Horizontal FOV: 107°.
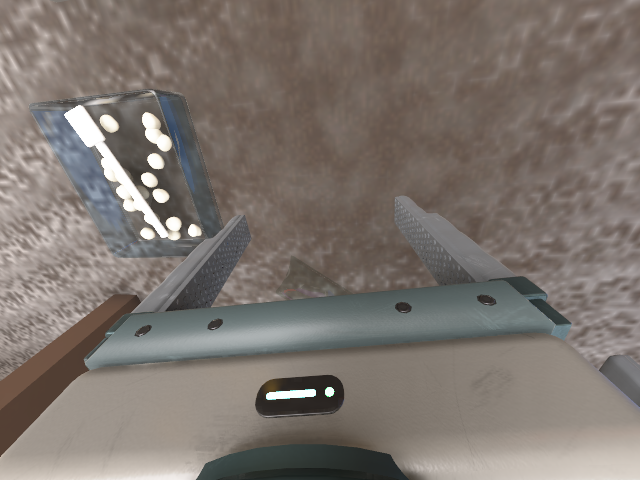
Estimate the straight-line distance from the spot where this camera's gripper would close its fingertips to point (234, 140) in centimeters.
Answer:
17.7

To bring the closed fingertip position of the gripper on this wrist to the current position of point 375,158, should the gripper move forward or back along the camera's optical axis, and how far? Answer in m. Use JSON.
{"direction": "forward", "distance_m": 0.081}

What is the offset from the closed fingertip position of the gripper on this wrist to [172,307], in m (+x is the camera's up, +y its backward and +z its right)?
(-0.049, 0.101, -0.066)

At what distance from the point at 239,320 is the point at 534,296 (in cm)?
10.0

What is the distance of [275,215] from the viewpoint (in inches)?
13.41

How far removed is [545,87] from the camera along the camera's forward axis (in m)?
0.237

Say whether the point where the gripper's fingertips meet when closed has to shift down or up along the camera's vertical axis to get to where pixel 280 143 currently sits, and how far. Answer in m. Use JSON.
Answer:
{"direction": "up", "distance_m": 0.101}

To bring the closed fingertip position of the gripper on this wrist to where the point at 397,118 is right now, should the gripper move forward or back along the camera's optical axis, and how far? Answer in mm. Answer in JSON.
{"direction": "forward", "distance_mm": 58}

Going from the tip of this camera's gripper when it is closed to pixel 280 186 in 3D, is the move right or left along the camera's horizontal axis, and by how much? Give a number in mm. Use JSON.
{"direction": "left", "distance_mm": 54}

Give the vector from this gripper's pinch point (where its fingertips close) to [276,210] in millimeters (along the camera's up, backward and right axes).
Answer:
(23, -129, -62)

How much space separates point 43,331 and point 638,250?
3.648 feet

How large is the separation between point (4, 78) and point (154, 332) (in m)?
0.470

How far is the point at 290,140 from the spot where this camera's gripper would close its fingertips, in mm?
137

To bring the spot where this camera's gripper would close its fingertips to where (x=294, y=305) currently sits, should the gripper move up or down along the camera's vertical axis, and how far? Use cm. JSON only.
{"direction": "down", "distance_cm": 4.0}

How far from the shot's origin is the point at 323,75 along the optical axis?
25.5cm

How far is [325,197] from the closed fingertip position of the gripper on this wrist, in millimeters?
118

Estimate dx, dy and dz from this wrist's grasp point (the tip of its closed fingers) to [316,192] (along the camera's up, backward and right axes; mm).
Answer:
(45, -110, -5)

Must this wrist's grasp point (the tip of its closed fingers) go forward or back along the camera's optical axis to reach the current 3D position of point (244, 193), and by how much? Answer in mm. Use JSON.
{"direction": "forward", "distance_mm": 123}

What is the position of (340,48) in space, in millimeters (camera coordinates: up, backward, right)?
(197, -242, 21)

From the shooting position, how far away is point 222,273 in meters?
0.153
